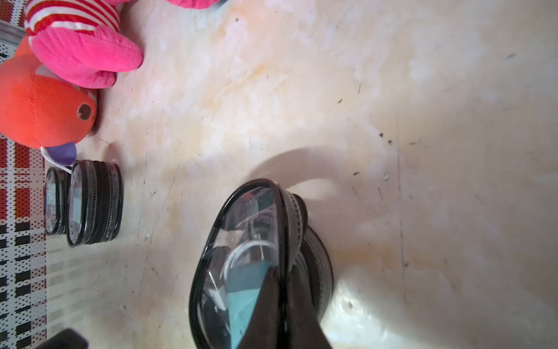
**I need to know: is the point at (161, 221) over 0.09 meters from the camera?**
yes

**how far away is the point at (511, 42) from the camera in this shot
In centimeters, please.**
8.2

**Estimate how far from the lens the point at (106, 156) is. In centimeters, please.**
29.1

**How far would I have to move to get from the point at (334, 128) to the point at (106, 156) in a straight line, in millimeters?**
340

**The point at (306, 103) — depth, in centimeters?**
12.8

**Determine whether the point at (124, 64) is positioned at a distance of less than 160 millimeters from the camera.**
no

